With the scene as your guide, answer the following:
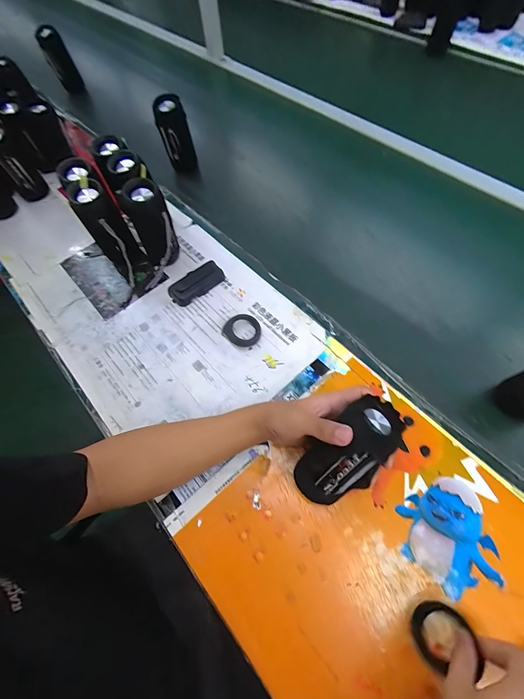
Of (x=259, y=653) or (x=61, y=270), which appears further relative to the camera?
(x=61, y=270)

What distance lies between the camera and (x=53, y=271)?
2.174 ft

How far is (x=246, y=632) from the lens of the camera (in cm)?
36.5

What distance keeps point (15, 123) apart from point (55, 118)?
0.266ft

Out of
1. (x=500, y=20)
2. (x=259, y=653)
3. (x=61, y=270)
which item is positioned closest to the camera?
(x=259, y=653)

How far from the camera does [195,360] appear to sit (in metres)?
0.530

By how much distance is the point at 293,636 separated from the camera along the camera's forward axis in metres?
0.360

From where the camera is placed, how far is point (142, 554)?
0.455m

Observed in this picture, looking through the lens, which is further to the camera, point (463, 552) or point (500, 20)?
point (500, 20)

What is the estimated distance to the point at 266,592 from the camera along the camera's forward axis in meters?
0.382

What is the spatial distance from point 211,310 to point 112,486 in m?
0.319

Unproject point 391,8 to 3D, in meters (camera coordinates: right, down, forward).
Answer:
(0.475, -1.256, 1.145)

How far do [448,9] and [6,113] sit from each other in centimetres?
127.8

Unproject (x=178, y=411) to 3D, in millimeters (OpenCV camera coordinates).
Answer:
(-133, 98, 494)

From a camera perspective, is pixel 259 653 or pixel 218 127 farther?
pixel 218 127

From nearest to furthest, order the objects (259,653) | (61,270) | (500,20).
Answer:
(259,653) → (61,270) → (500,20)

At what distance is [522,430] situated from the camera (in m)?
0.472

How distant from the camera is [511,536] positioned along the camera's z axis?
388 mm

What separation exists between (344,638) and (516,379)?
39.9 centimetres

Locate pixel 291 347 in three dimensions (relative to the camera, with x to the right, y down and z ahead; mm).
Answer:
(50, -3, 527)

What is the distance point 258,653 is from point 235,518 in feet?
0.458

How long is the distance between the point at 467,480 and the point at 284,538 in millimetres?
257

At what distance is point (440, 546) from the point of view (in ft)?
1.268
